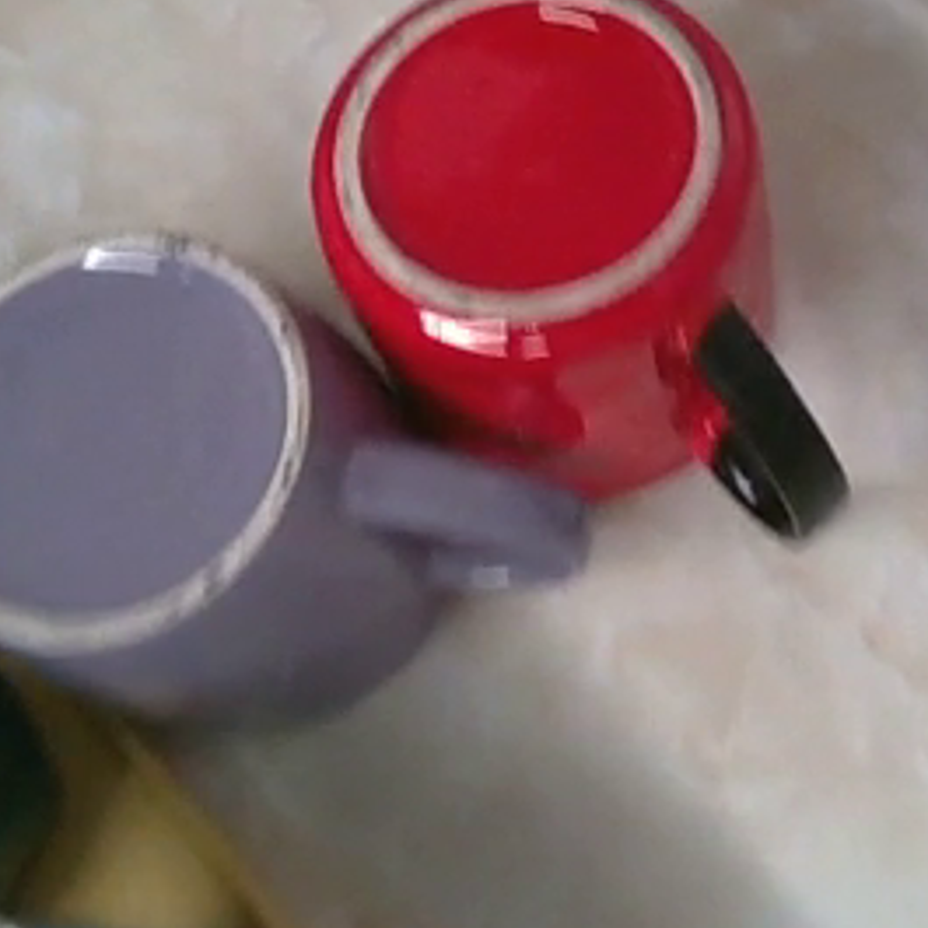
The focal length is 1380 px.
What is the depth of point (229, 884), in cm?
28.2
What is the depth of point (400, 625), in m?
0.28
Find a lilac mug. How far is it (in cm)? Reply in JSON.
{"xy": [162, 488], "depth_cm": 22.8}
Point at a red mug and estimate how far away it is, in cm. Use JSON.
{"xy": [537, 152], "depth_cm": 24.5}
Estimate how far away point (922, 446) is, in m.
0.30
